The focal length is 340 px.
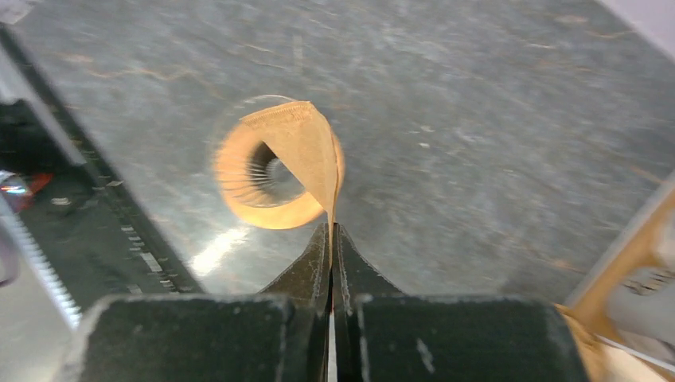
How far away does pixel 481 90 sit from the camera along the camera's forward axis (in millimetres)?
490

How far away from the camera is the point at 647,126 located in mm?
469

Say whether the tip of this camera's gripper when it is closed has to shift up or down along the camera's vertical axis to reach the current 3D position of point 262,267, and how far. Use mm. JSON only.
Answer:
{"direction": "down", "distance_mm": 83}

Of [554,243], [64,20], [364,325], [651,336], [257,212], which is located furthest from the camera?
[64,20]

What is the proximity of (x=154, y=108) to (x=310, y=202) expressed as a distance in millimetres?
337

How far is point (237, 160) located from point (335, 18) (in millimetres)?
319

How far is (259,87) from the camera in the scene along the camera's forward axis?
19.93 inches

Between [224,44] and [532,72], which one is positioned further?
[224,44]

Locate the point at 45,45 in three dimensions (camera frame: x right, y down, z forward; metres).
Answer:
(-0.460, -0.231, 0.538)

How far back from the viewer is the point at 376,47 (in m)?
0.511

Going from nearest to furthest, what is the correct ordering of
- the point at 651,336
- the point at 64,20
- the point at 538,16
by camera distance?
1. the point at 651,336
2. the point at 538,16
3. the point at 64,20

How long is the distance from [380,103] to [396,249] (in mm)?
208

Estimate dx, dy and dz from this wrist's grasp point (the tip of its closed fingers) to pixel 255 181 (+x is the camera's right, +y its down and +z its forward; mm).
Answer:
(-75, -27, 178)

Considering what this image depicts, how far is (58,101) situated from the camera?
0.517m

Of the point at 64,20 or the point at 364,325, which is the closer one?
the point at 364,325

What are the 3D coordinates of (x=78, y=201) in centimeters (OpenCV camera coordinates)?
(-36.2, 1.4, 47.7)

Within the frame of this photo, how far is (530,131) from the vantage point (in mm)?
475

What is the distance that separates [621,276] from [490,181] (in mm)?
190

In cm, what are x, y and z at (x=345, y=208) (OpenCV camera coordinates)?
(1.3, 2.3, 46.4)

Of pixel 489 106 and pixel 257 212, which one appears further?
pixel 489 106

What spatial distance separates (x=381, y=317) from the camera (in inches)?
1.29

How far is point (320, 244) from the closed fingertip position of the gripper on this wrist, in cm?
3.4

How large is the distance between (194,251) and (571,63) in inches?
23.51

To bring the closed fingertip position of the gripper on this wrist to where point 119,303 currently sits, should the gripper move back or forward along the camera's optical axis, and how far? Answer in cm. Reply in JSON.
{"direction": "back", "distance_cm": 11.6}

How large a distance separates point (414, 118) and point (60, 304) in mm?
543

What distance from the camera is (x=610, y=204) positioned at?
17.72 inches

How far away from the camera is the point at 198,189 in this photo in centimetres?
47.9
